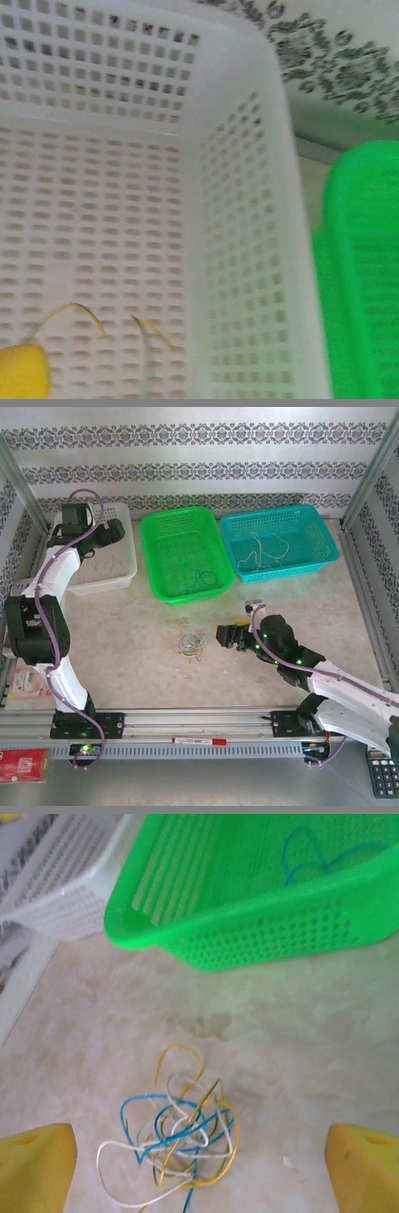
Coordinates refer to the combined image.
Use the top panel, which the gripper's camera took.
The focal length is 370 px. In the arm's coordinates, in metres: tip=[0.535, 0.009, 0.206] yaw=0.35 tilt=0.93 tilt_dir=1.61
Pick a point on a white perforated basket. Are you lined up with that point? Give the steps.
White perforated basket: at (242, 236)
Going straight down, the gripper lands at: (131, 381)
Gap right in the image ≈ 0.052 m
Gap up in the image ≈ 0.085 m
Image right, in the arm's axes = (cos(yaw), sin(yaw)) = (cos(0.35), sin(0.35)) = (0.939, 0.343)
Image up, in the arm's axes = (-sin(yaw), cos(yaw)) = (-0.343, 0.939)
Move = gap right × image right + gap up × image up = 0.052 × (0.939, 0.343) + 0.085 × (-0.343, 0.939) = (0.020, 0.098) m
Target = tip + move = (0.535, 0.009) + (0.020, 0.098) = (0.555, 0.107) m
Distance to move = √(0.020² + 0.098²) = 0.100 m
Lined up (within 0.02 m)? 0.100 ≥ 0.02, so no
